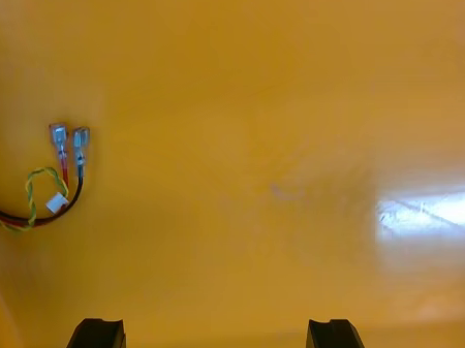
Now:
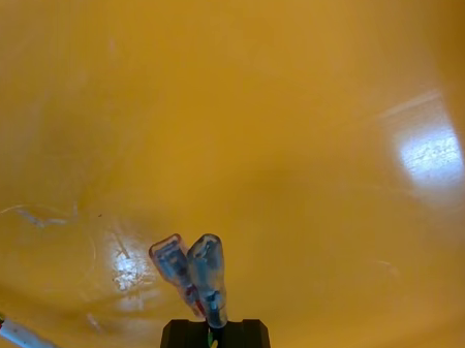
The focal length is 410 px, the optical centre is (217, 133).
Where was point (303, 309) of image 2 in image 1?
[385, 287]
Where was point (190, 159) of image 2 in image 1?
[372, 184]
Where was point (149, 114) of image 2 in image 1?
[365, 155]
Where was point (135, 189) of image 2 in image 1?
[336, 191]
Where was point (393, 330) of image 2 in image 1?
[428, 317]
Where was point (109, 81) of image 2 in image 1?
[355, 133]
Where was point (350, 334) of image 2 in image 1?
[404, 311]
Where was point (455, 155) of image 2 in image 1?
out of view
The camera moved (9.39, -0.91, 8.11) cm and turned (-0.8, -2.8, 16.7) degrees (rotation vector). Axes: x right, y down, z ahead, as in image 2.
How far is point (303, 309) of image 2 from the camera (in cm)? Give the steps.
In image 1: (385, 287)
Lens distortion: small
With the camera's turn undone = (385, 287) rotated by (0.8, 2.8, -16.7) degrees = (445, 226)
Parallax in x = 445 - 303 = 142 px
Pixels from centre = 445 - 217 = 228 px
Depth = (focal length * move right - pixels from centre * move ahead) / parallax = (410 * 9.39 - 228 * 8.11) / 142 = (3849.9 - 1849.08) / 142 = 2000.82 / 142 = 14.1 cm
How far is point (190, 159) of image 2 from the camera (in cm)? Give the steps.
In image 1: (372, 184)
Lens distortion: small
With the camera's turn undone = (372, 184) rotated by (0.8, 2.8, -16.7) degrees = (402, 129)
Parallax in x = 402 - 190 = 212 px
Pixels from centre = 402 - 217 = 185 px
Depth = (focal length * move right - pixels from centre * move ahead) / parallax = (410 * 9.39 - 185 * 8.11) / 212 = (3849.9 - 1500.35) / 212 = 2349.55 / 212 = 11.1 cm
